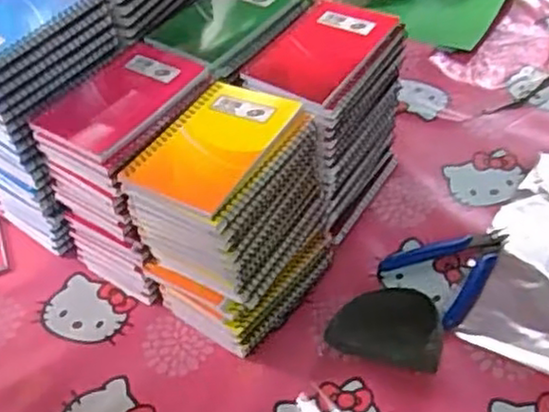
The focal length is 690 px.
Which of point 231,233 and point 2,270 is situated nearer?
point 231,233

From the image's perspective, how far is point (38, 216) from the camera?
646 millimetres

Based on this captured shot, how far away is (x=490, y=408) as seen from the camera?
54.1 centimetres

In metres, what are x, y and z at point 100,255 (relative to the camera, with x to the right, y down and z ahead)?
(-0.159, 0.045, 0.631)

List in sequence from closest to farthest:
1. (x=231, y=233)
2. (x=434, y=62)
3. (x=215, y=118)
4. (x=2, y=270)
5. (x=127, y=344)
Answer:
(x=231, y=233) → (x=215, y=118) → (x=127, y=344) → (x=2, y=270) → (x=434, y=62)

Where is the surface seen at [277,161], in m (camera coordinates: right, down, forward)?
(0.002, -0.033, 0.506)

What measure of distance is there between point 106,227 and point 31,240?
0.462ft

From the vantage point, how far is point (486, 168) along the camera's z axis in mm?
722

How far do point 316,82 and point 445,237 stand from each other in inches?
8.18

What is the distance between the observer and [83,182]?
551mm

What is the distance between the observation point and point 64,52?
1.873 ft

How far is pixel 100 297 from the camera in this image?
629 millimetres

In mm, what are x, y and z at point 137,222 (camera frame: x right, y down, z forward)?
(-106, 12, 529)

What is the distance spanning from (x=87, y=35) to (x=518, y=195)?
43.4 cm

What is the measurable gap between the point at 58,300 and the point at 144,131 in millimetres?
195

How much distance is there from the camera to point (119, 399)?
0.558 meters

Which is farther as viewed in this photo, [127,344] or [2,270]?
[2,270]

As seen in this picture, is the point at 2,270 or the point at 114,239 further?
the point at 2,270

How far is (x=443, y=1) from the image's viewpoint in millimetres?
938

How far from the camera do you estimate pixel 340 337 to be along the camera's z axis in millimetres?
570

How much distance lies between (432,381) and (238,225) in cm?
21.3

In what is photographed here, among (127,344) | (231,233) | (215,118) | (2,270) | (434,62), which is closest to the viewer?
(231,233)

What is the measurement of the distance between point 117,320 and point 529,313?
14.02 inches
